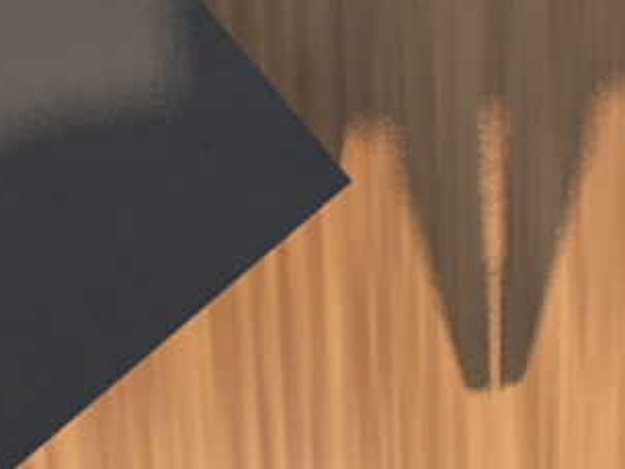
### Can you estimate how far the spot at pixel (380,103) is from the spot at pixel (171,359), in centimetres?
About 5.4 centimetres.

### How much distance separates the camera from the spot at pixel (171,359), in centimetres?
About 12.9 centimetres.

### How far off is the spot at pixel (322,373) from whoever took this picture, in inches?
About 5.1 inches.

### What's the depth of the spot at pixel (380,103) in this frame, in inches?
About 5.0 inches.

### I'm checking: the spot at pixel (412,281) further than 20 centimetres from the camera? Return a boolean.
False

